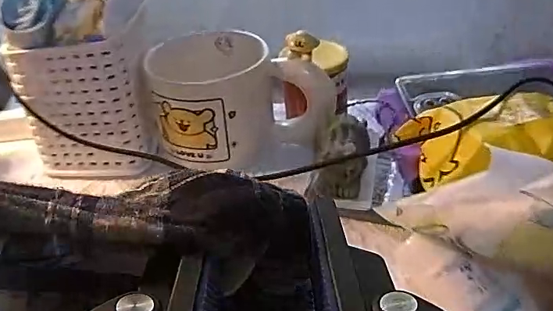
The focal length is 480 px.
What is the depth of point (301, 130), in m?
0.362
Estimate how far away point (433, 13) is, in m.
1.860
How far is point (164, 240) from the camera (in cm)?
10.1
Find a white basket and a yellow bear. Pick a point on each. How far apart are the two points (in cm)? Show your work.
White basket: pixel (89, 87), depth: about 32.5 cm
Yellow bear: pixel (189, 129), depth: about 34.2 cm
Offset across the image: about 7.6 cm
Depth offset = 34.2 - 32.5 = 1.7 cm
Total distance = sqrt(offset across the image^2 + depth offset^2) = sqrt(7.6^2 + 1.7^2) = 7.8 cm
